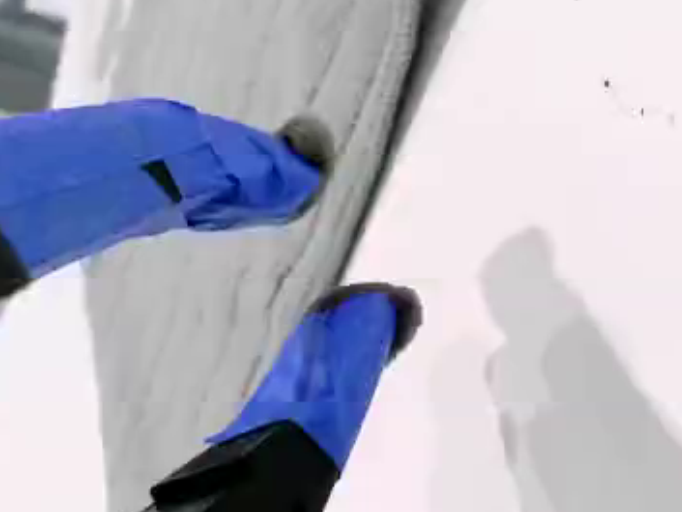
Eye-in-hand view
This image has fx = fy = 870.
camera proximity pixel <594, 238> vs pixel <470, 263>	pixel <594, 238>
pixel <339, 219> depth from viewpoint	209 mm
depth reading for pixel <190, 250>	332 mm
pixel <669, 99> depth from viewpoint	121 mm
